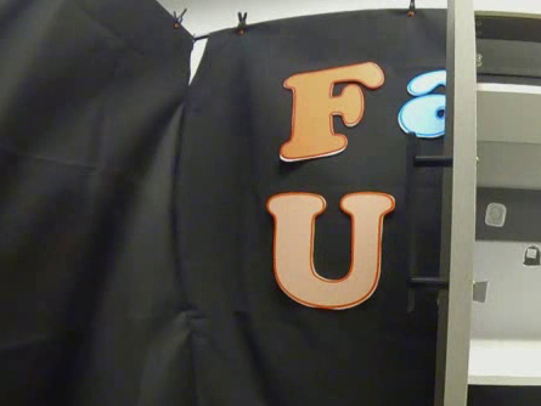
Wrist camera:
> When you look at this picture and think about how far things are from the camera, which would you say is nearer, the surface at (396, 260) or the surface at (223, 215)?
the surface at (396, 260)
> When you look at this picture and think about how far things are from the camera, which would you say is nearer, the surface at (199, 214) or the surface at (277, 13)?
the surface at (199, 214)
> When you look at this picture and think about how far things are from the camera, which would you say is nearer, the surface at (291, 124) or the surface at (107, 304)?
the surface at (107, 304)
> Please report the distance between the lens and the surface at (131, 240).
37.6 inches
